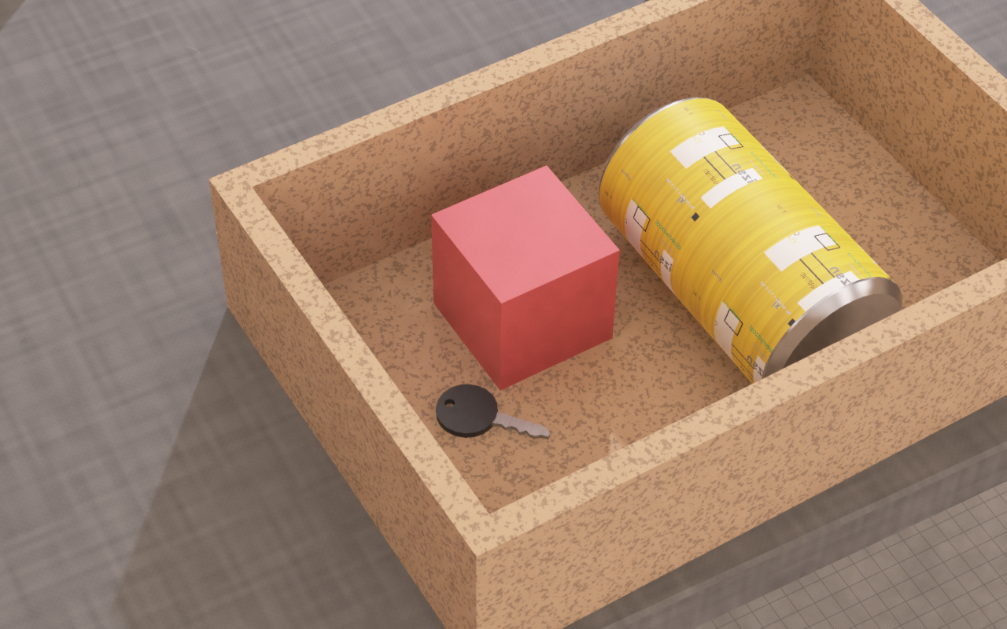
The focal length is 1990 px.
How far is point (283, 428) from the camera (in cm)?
77.6
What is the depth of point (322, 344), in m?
0.711
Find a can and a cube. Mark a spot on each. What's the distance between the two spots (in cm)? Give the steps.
Can: at (739, 238), depth ≈ 75.6 cm
Cube: at (524, 276), depth ≈ 75.4 cm
Offset in the image plane ≈ 8.3 cm
Depth offset = 75.6 − 75.4 = 0.2 cm
Total distance = √(offset in the image plane² + depth offset²) = √(8.3² + 0.2²) = 8.3 cm
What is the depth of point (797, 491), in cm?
74.8
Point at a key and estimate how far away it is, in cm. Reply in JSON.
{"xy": [478, 414], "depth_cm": 77.4}
